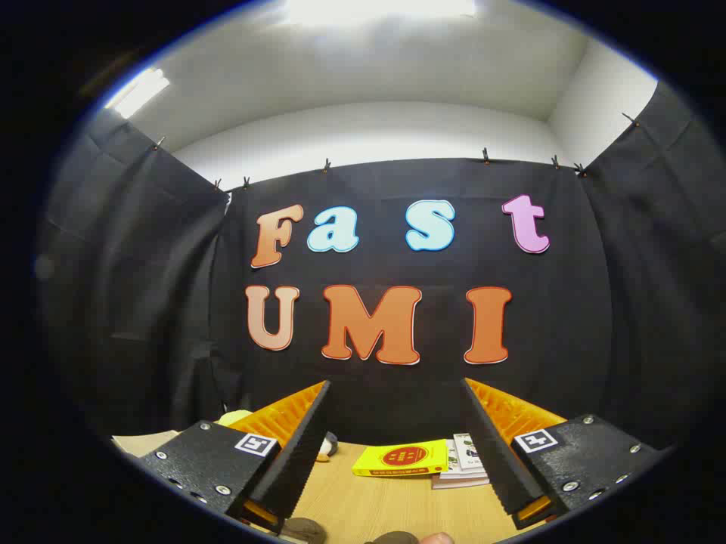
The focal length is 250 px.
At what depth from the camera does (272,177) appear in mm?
1349

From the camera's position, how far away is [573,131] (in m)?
1.279

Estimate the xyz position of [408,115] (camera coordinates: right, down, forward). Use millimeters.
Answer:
(340, -1581, 1742)

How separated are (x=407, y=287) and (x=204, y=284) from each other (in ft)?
3.390

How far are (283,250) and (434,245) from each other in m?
0.656

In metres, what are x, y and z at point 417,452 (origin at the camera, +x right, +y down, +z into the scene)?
(0.128, 0.575, 0.497)

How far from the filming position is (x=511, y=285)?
0.746 metres

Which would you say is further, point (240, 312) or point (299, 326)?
point (240, 312)

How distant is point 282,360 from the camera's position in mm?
934

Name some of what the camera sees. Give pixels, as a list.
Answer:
- counter (387,506)

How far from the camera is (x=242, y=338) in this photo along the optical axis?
103.9cm

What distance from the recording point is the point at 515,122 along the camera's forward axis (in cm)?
157.8

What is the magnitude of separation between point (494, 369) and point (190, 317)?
1353 mm

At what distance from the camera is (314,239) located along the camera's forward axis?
3.410 feet

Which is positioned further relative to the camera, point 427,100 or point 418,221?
point 427,100

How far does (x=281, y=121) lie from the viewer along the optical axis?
6.695ft

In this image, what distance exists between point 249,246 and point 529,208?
4.269ft
